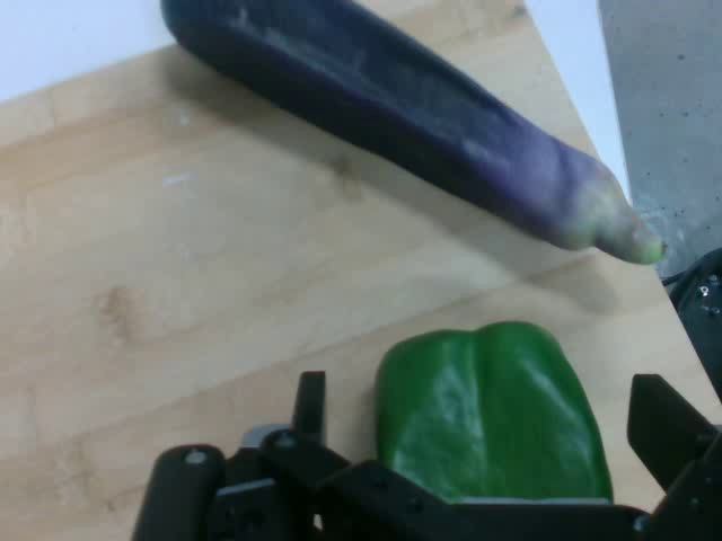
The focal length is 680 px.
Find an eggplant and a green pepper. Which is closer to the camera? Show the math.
Eggplant: pixel (395, 113), depth ~ 23.0 cm
Green pepper: pixel (487, 411), depth ~ 18.1 cm
Depths: 18.1 < 23.0
Closer: green pepper
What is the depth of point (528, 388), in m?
0.18
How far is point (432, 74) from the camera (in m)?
0.23
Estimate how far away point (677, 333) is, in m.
0.24
